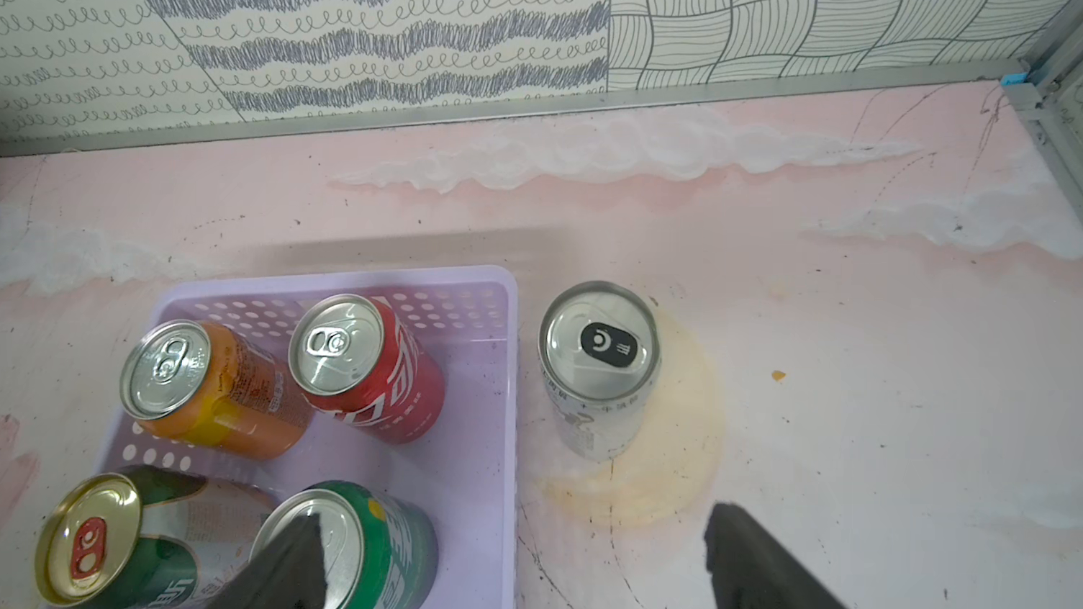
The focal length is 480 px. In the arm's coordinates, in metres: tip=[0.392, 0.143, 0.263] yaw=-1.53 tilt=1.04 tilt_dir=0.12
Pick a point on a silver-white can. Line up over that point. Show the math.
Silver-white can: at (598, 333)
Spot straight below the gripper: (567, 574)
Gap right in the image ≈ 0.024 m
Gap up in the image ≈ 0.083 m
Image right, in the arm's axes = (cos(yaw), sin(yaw)) = (cos(-1.53), sin(-1.53)) = (0.041, -0.999)
Image up, in the arm's axes = (-sin(yaw), cos(yaw)) = (0.999, 0.041)
Move = gap right * image right + gap up * image up = 0.024 * (0.041, -0.999) + 0.083 * (0.999, 0.041) = (0.084, -0.021) m
Target = tip + move = (0.392, 0.143) + (0.084, -0.021) = (0.476, 0.122) m
Length of the move = sqrt(0.084^2 + (-0.021)^2) = 0.087 m
Lined up before moving (within 0.02 m)? 0.087 >= 0.02, so no
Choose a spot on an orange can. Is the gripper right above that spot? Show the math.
Orange can: at (209, 390)
Spot straight below the gripper: (567, 574)
Gap right in the image ≈ -0.191 m
Gap up in the image ≈ 0.078 m
Image right, in the arm's axes = (cos(yaw), sin(yaw)) = (cos(-1.53), sin(-1.53)) = (0.041, -0.999)
Image up, in the arm's axes = (-sin(yaw), cos(yaw)) = (0.999, 0.041)
Move = gap right * image right + gap up * image up = -0.191 * (0.041, -0.999) + 0.078 * (0.999, 0.041) = (0.070, 0.194) m
Target = tip + move = (0.392, 0.143) + (0.070, 0.194) = (0.462, 0.337) m
Length of the move = sqrt(0.070^2 + 0.194^2) = 0.206 m
Lined up (within 0.02 m)? 0.206 >= 0.02, so no
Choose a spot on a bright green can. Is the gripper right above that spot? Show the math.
Bright green can: at (147, 537)
Spot straight below the gripper: (567, 574)
Gap right in the image ≈ -0.201 m
Gap up in the image ≈ 0.010 m
Image right, in the arm's axes = (cos(yaw), sin(yaw)) = (cos(-1.53), sin(-1.53)) = (0.041, -0.999)
Image up, in the arm's axes = (-sin(yaw), cos(yaw)) = (0.999, 0.041)
Move = gap right * image right + gap up * image up = -0.201 * (0.041, -0.999) + 0.010 * (0.999, 0.041) = (0.002, 0.201) m
Target = tip + move = (0.392, 0.143) + (0.002, 0.201) = (0.394, 0.344) m
Length of the move = sqrt(0.002^2 + 0.201^2) = 0.201 m
Lined up (within 0.02 m)? 0.201 >= 0.02, so no
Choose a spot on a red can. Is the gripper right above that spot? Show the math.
Red can: at (363, 369)
Spot straight below the gripper: (567, 574)
Gap right in the image ≈ -0.100 m
Gap up in the image ≈ 0.084 m
Image right, in the arm's axes = (cos(yaw), sin(yaw)) = (cos(-1.53), sin(-1.53)) = (0.041, -0.999)
Image up, in the arm's axes = (-sin(yaw), cos(yaw)) = (0.999, 0.041)
Move = gap right * image right + gap up * image up = -0.100 * (0.041, -0.999) + 0.084 * (0.999, 0.041) = (0.080, 0.103) m
Target = tip + move = (0.392, 0.143) + (0.080, 0.103) = (0.472, 0.246) m
Length of the move = sqrt(0.080^2 + 0.103^2) = 0.130 m
Lined up (within 0.02 m)? 0.130 >= 0.02, so no
